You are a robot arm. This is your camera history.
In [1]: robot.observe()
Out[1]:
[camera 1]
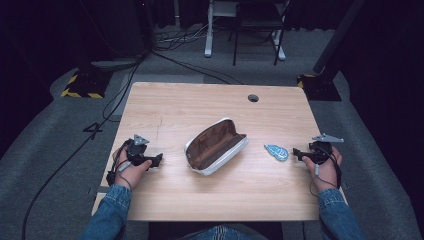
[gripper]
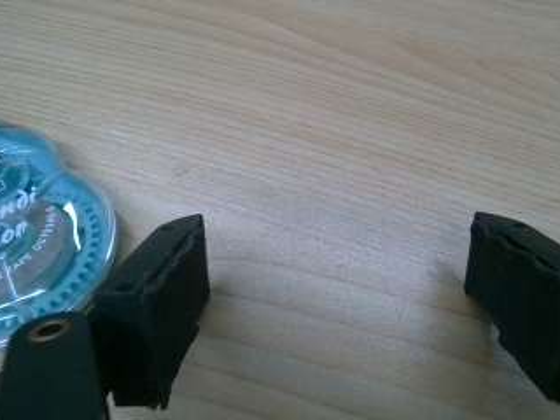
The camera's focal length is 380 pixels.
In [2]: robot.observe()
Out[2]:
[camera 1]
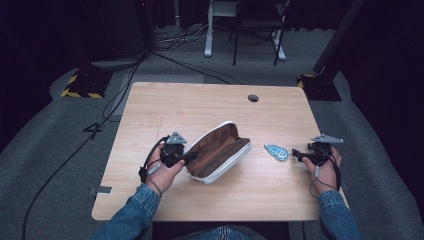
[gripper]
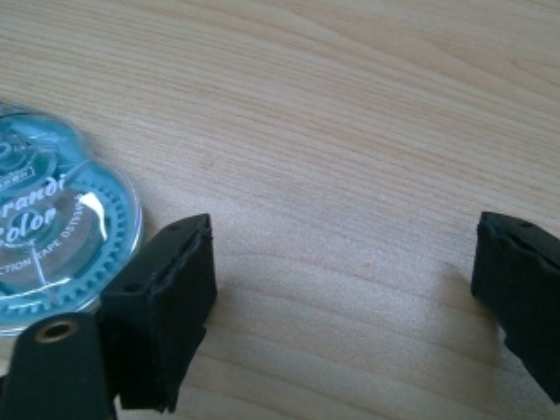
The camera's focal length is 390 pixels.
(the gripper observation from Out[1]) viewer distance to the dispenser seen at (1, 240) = 100 millimetres
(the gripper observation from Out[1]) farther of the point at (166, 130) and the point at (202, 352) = the point at (166, 130)
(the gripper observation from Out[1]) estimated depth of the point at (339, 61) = 152 millimetres
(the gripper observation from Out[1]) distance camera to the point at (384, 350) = 98 millimetres
